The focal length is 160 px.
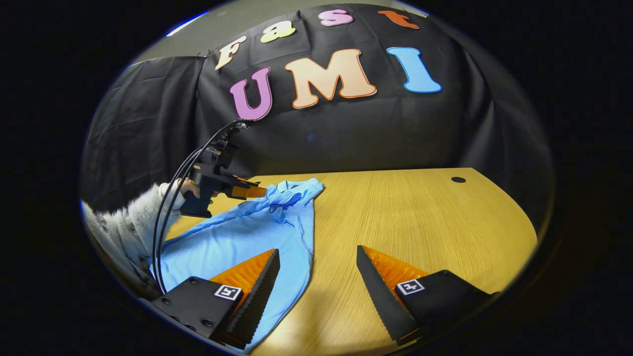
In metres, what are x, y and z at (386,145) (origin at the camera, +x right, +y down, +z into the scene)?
(0.265, -0.160, 0.556)

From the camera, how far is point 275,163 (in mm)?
781

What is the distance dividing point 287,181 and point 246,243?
379 mm

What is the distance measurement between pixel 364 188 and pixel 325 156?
0.28 m

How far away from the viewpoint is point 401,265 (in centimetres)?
9.3

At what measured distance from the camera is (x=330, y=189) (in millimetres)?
511

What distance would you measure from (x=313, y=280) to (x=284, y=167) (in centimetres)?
65.3

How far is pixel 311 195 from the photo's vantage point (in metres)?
0.45

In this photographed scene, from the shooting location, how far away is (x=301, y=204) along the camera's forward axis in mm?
408

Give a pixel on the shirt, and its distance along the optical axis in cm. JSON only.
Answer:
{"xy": [247, 237], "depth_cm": 30.9}

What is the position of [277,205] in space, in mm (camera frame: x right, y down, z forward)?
(-100, 66, 378)

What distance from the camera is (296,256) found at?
0.794 ft

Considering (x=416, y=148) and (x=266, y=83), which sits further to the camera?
(x=266, y=83)

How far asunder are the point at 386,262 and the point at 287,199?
368 mm

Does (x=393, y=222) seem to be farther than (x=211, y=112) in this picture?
No

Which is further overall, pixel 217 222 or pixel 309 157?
pixel 309 157

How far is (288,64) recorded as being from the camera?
0.53 m

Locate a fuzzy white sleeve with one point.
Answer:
(126, 225)

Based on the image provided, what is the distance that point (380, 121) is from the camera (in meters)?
0.52
